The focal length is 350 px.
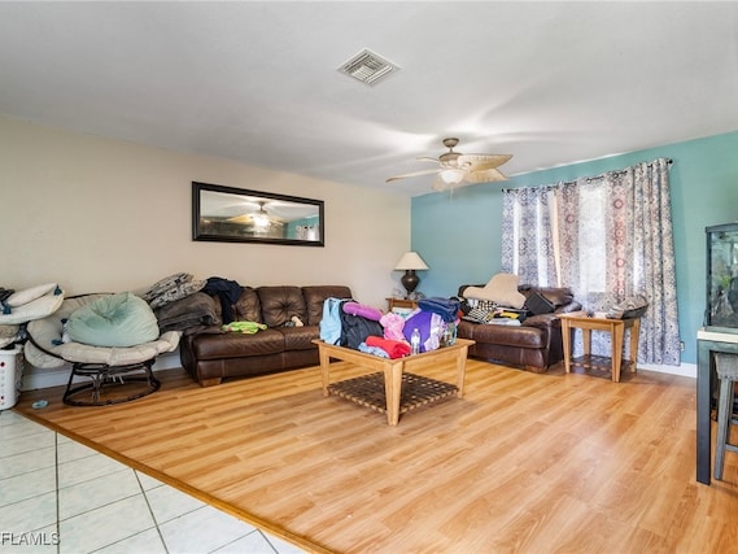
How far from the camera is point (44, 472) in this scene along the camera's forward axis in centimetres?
184

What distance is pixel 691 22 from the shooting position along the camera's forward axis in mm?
1747

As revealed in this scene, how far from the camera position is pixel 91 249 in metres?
3.45

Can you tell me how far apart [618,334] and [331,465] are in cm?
289

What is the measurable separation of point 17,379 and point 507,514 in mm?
3572

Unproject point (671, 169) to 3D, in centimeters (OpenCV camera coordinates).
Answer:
(308, -109, 344)

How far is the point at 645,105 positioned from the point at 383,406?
3029mm

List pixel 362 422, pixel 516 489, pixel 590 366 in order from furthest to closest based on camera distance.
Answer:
pixel 590 366, pixel 362 422, pixel 516 489

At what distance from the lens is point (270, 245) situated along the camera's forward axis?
4.57 m

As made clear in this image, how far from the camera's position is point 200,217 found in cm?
401

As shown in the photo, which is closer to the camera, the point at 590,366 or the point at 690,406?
the point at 690,406

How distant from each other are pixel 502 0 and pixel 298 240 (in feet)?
11.8

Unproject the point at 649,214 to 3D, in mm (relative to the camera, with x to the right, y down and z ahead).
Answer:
(2888, -639, 3491)

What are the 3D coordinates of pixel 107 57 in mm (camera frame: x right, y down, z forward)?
(-1544, -1299, 2173)

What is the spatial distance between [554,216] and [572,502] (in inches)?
140

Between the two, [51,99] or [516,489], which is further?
[51,99]

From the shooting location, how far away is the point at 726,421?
62.4 inches

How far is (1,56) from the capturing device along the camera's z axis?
2.20 meters

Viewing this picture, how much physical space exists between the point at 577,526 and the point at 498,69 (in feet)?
8.02

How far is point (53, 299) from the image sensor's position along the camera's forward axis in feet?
9.42

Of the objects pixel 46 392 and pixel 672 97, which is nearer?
pixel 672 97

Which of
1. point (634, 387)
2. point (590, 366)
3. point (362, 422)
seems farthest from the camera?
point (590, 366)

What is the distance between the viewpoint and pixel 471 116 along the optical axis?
285 cm
